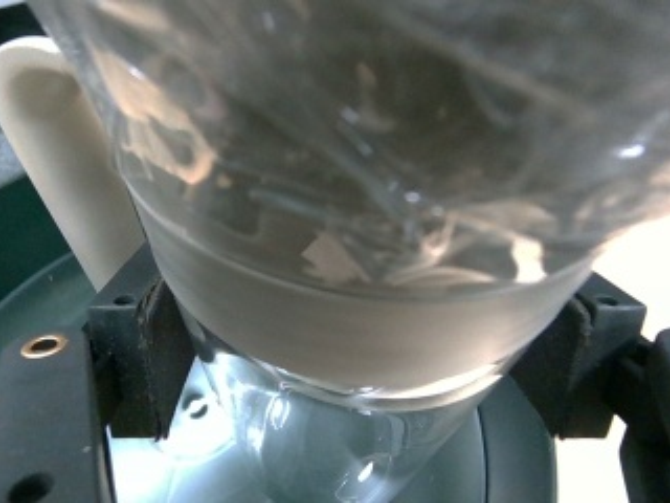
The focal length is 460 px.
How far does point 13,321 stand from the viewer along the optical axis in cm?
24.1

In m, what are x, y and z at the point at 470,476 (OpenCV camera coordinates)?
(0.061, 0.102, 0.209)

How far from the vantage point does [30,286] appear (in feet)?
0.83

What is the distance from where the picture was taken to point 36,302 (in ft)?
0.82

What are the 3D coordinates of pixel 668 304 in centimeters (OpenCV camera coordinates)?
(21.6, 3.5, 30.9)

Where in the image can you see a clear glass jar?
[384,210]

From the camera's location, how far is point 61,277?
26.3 centimetres

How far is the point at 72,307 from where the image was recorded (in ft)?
0.84

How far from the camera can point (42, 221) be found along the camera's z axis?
0.25 m

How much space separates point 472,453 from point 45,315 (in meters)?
0.24

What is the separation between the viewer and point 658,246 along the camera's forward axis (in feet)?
1.12

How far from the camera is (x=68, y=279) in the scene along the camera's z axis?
26.3 centimetres
